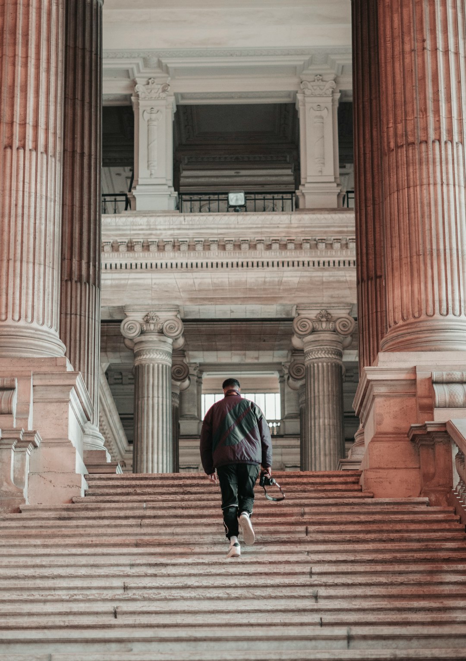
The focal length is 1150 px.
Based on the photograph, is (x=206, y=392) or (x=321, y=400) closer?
(x=321, y=400)

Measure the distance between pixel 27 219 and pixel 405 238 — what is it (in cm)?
404

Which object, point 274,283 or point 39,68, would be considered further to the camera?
point 274,283

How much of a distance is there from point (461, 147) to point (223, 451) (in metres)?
5.12

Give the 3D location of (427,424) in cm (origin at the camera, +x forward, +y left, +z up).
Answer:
(1073, -181, -88)

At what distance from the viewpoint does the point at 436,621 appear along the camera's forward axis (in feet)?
24.0

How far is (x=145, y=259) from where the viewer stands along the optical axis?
25.6 metres

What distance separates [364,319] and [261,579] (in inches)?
317

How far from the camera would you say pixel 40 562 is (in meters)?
8.73

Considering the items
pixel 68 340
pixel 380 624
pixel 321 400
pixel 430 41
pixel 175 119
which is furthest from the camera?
pixel 175 119

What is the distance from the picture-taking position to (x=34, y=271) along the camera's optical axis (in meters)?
12.2

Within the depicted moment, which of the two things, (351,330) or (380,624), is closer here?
(380,624)

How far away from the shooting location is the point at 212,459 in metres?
9.07

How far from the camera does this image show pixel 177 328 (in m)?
25.5

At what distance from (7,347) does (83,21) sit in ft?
25.2

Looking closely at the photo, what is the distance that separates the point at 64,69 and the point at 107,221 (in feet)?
27.5

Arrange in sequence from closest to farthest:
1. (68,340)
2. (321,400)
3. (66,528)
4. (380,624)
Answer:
(380,624)
(66,528)
(68,340)
(321,400)

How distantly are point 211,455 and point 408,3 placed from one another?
6.23 m

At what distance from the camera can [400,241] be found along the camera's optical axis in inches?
480

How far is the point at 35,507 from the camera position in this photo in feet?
34.3

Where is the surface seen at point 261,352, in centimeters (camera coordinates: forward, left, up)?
(3139, -77, -61)

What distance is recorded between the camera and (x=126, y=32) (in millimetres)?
26781

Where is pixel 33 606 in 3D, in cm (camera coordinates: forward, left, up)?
(775, 134, -186)
